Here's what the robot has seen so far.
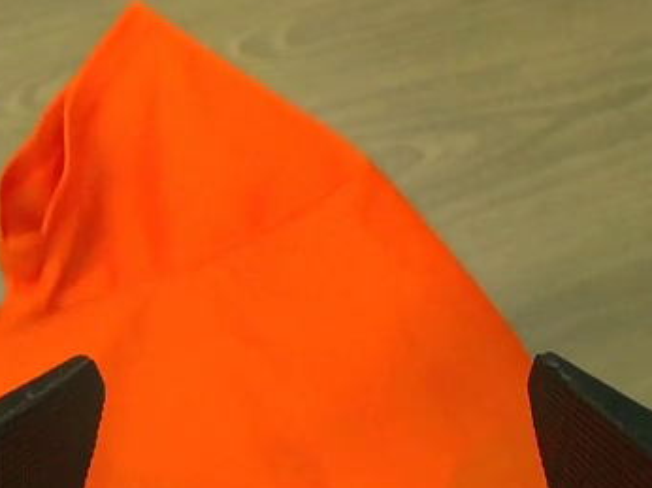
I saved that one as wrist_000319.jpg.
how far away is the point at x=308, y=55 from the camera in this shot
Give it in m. The point at x=308, y=55 appears at a camera distance of 0.377 m.
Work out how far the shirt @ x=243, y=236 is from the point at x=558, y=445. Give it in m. The shirt @ x=243, y=236 and the point at x=558, y=445 are 0.239 m apart.
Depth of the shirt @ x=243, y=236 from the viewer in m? The range from the camera to the shirt @ x=243, y=236 is 0.351 m.
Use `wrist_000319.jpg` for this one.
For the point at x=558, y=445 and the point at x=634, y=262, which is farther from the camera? Of the point at x=558, y=445 and the point at x=634, y=262, the more distant from the viewpoint is the point at x=634, y=262.
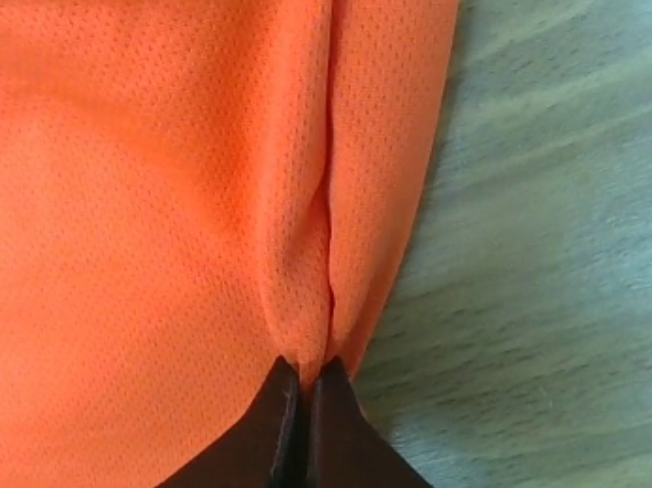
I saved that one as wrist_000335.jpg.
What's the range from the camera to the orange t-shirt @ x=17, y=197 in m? From the viewpoint of this photo, the orange t-shirt @ x=17, y=197 is 0.150 m away.
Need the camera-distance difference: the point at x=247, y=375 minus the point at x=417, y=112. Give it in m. The distance from the camera to the point at x=247, y=375 minus the distance to the point at x=417, y=112 comes out to 0.023 m.
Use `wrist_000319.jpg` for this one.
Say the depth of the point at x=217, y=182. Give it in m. Looking through the camera, the point at x=217, y=182 is about 0.355 m away.
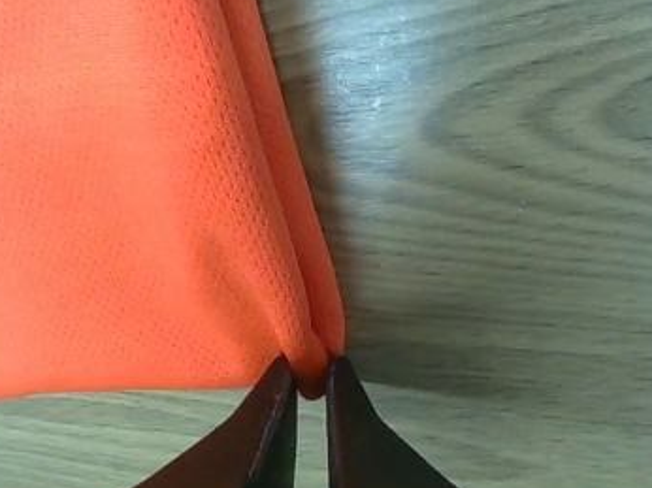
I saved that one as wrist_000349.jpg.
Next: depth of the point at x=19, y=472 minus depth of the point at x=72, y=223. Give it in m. Along the optical axis, the point at x=19, y=472 lies beyond the point at x=72, y=223 by 0.078 m.
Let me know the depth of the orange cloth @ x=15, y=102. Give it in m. The z-distance from the camera to the orange cloth @ x=15, y=102 is 0.136 m.
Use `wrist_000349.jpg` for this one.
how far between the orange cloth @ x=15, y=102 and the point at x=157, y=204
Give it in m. Measured point to point, the orange cloth @ x=15, y=102 and the point at x=157, y=204 are 0.032 m apart.
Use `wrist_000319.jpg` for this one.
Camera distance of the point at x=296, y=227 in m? The distance from the camera to the point at x=296, y=227 is 0.354 m.
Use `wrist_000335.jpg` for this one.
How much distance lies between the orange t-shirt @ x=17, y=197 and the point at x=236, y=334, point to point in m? distance from the orange t-shirt @ x=17, y=197 to the point at x=236, y=334 is roughly 0.052 m
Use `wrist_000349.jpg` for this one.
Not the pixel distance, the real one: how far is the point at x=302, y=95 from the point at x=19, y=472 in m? The distance separating the point at x=302, y=95 and the point at x=19, y=472 is roughly 0.165 m.
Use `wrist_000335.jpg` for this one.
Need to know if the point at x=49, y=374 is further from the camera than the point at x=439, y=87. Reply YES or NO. YES
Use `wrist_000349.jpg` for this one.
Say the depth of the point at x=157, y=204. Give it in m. The point at x=157, y=204 is at a depth of 0.134 m.
